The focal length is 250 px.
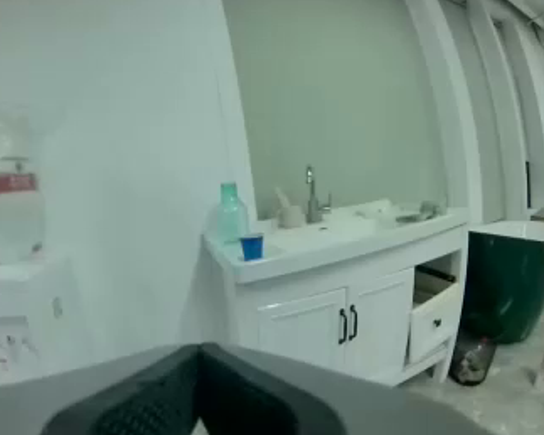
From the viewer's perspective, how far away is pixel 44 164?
0.829 metres

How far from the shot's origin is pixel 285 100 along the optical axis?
4.541ft

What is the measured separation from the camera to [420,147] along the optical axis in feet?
5.905

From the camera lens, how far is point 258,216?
1339 millimetres

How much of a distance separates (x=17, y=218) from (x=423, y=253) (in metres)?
1.325

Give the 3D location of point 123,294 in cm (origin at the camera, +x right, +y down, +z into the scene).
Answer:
(-66.2, 36.3, 99.9)

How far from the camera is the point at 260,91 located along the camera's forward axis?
4.348ft

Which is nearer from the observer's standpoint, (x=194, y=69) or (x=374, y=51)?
(x=194, y=69)

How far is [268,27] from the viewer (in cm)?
132.8

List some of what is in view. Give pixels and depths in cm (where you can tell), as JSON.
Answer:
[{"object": "faucet", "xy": [309, 193]}, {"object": "dark green bin", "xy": [511, 280]}, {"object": "cup", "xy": [253, 247], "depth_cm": 70.0}]

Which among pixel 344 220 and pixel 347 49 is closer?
pixel 344 220

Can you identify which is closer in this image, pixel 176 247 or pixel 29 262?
pixel 29 262

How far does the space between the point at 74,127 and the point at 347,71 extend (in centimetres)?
160.8

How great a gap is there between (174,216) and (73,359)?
0.696 metres

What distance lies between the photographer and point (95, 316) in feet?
3.135

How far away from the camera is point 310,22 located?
1.431 meters

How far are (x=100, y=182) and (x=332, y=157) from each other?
4.127 feet

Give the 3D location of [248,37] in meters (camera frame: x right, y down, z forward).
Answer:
(-0.083, -1.021, 1.284)
